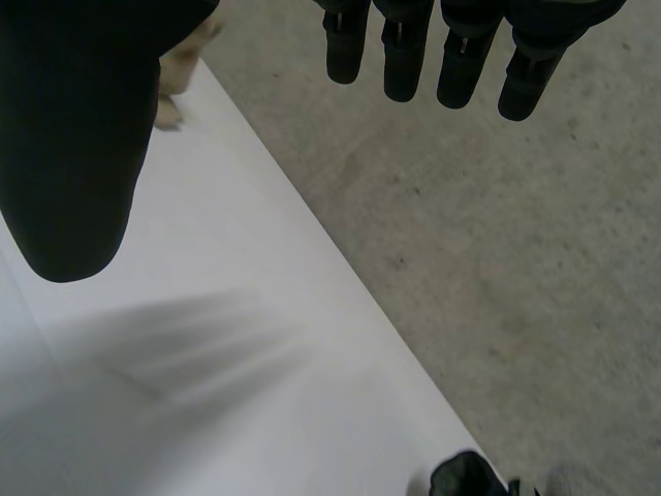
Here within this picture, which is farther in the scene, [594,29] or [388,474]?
[594,29]

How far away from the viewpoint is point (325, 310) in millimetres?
493

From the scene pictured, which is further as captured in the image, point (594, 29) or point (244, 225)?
point (594, 29)

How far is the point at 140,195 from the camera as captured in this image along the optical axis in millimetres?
338

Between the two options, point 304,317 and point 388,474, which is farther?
point 304,317

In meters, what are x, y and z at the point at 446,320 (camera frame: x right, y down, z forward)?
(0.192, 0.122, 0.654)

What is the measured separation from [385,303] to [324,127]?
1.082 ft

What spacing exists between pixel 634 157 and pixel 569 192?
0.302 feet

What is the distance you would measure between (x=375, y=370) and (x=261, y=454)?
257 mm

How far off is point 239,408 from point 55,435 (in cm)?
11.5

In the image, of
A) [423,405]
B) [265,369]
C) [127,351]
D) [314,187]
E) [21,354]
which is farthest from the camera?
[314,187]

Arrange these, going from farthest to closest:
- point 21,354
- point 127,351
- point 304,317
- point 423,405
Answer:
point 423,405, point 304,317, point 127,351, point 21,354

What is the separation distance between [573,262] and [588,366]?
15.0 cm

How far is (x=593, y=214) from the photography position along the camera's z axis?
22.84 inches

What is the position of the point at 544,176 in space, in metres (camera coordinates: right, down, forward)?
(0.325, -0.102, 0.604)

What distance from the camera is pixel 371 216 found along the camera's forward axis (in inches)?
27.61

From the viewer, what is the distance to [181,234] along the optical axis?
1.143 ft

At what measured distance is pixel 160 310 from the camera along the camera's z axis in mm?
273

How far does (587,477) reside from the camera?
1.039 feet

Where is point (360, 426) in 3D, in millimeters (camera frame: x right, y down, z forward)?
(32, 170, 379)

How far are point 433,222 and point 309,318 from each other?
0.32 m

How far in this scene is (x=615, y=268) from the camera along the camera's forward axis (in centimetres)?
57.0

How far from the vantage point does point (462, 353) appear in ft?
2.11
